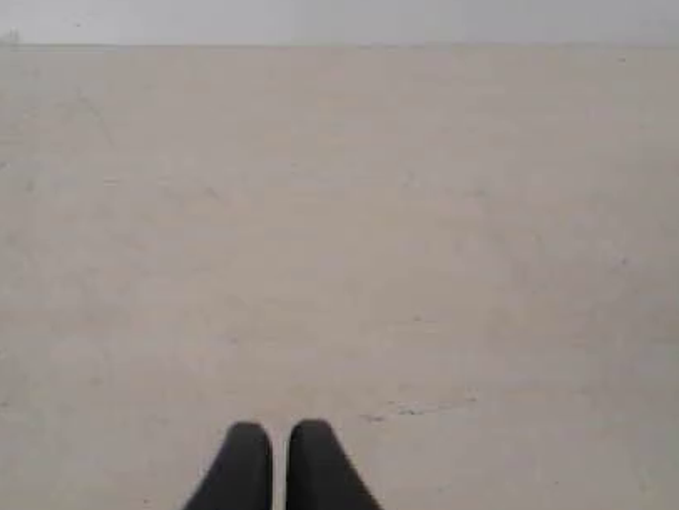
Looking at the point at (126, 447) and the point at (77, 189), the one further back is the point at (77, 189).
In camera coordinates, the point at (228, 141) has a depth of 54 cm.
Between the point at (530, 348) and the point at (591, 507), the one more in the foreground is the point at (591, 507).
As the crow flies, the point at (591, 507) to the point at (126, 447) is 18 cm.
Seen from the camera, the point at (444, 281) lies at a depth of 42 cm.
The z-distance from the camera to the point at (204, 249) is 44 cm.
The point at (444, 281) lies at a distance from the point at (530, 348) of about 6 cm.
